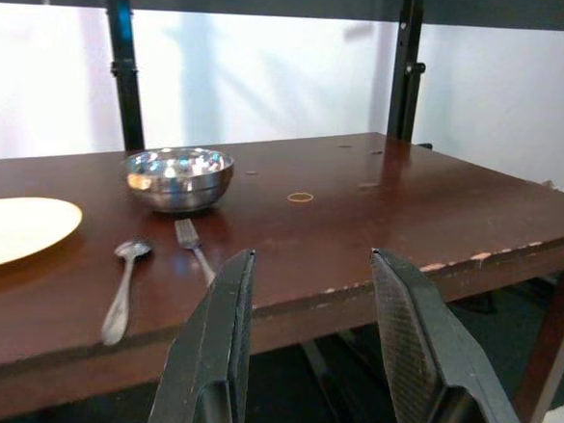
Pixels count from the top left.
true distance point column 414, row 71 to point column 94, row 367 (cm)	113.1
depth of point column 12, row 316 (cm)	32.9
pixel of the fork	column 194, row 246
